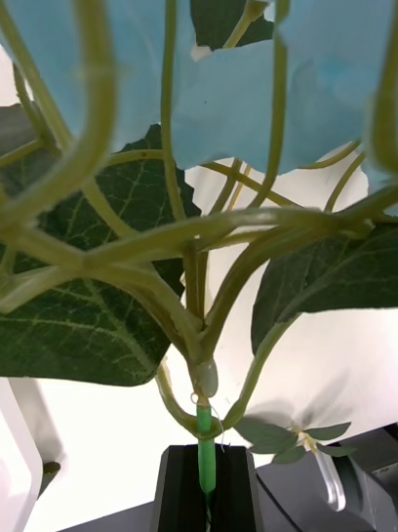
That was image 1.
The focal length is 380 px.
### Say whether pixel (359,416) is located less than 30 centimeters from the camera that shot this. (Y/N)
N

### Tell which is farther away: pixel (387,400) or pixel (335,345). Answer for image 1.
pixel (387,400)

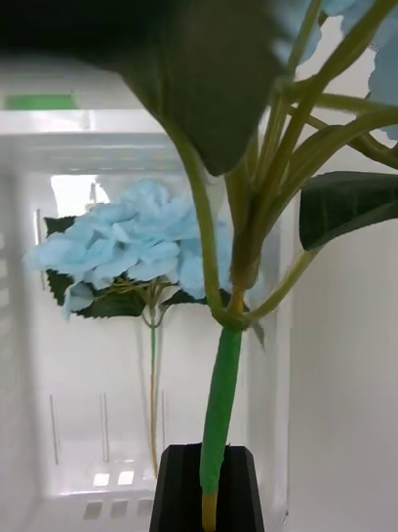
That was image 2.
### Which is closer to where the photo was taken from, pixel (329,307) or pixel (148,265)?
pixel (148,265)

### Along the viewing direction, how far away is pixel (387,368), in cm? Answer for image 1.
41.2

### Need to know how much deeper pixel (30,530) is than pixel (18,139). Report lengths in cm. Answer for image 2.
10.7

